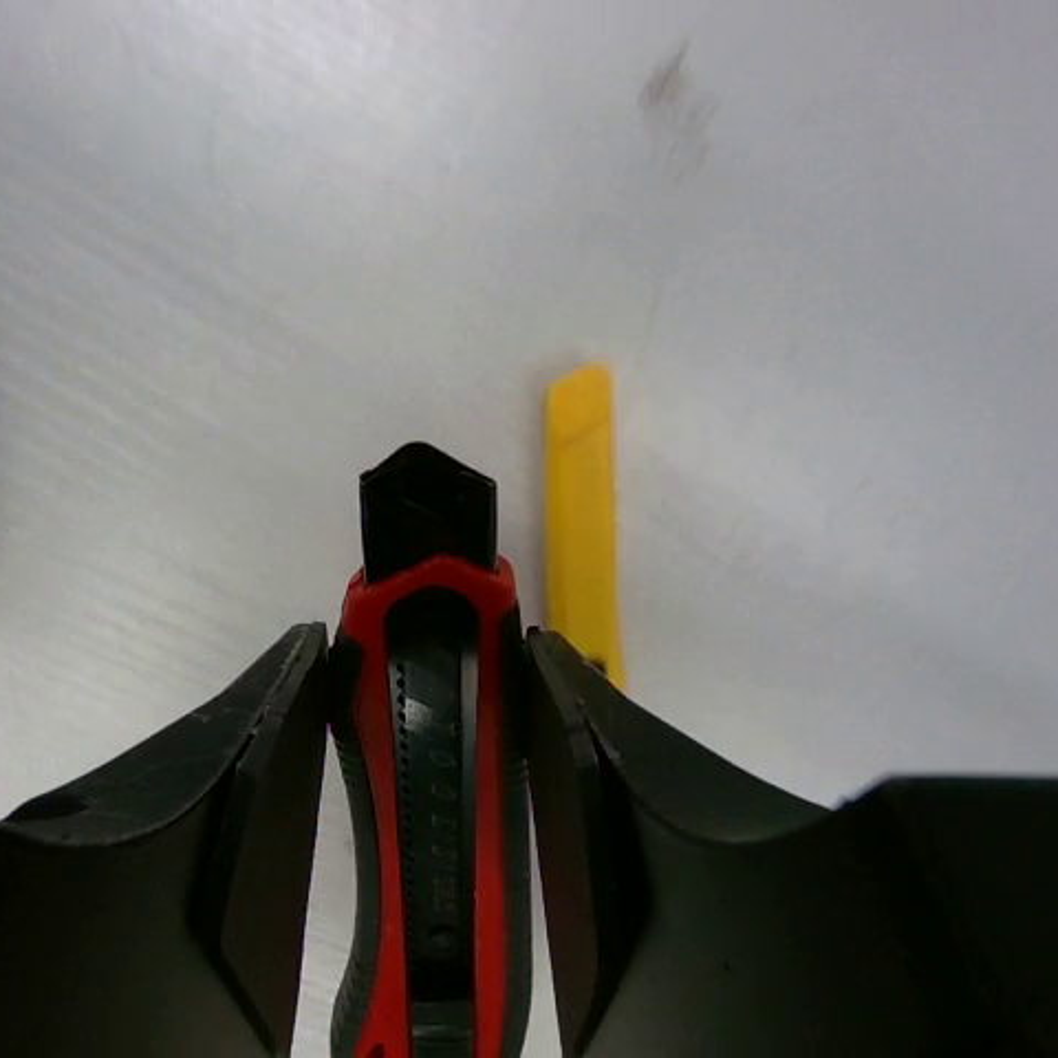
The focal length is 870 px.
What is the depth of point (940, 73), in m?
0.165
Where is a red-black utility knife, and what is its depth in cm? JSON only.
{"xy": [437, 818], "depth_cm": 14.5}
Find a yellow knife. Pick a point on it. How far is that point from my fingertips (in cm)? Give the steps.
Where the fingertips would meet: at (424, 647), depth ≈ 14.9 cm
Yellow knife: at (585, 519), depth ≈ 17.8 cm
Ahead = object depth - fingertip depth = 17.8 - 14.9 = 2.9 cm
Right of the fingertips ≈ 3.3 cm
Down from the fingertips ≈ -2.2 cm
Distance = sqrt(ahead^2 + right^2 + down^2) = sqrt(2.9^2 + 3.3^2 + (-2.2)^2) = 4.9 cm
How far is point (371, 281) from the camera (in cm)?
17.0
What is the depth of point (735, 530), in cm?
18.8
